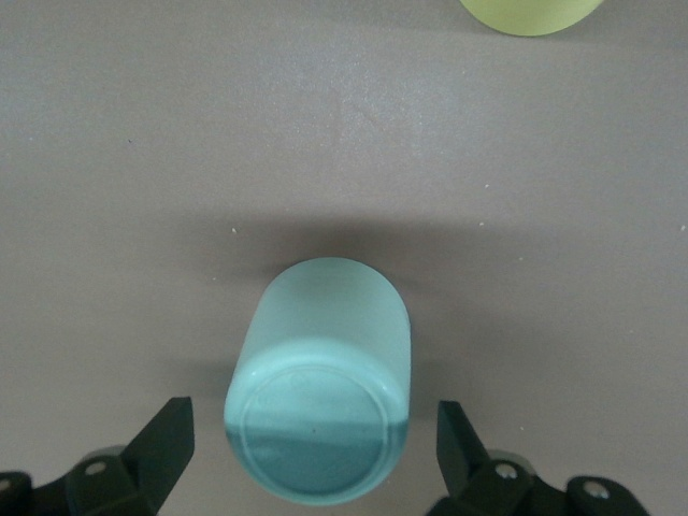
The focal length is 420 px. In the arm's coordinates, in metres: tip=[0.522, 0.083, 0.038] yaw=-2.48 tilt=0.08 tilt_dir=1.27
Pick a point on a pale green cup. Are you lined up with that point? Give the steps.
Pale green cup: pixel (320, 382)
Going straight down, the gripper lands at: (319, 411)
Offset right in the picture ~ 0.007 m
Offset up in the picture ~ 0.033 m
Picture right, in the arm's axes = (cos(yaw), sin(yaw)) = (cos(-2.48), sin(-2.48)) = (-0.789, -0.614)
Picture up, in the arm's axes = (-sin(yaw), cos(yaw)) = (0.614, -0.789)
Move = offset right * picture right + offset up * picture up = 0.007 * (-0.789, -0.614) + 0.033 * (0.614, -0.789) = (0.015, -0.030) m
Goal = tip + move = (0.522, 0.083) + (0.015, -0.030) = (0.537, 0.053) m
Length of the move = sqrt(0.015**2 + (-0.030)**2) = 0.034 m
Lined up (within 0.02 m)? 0.034 >= 0.02, so no
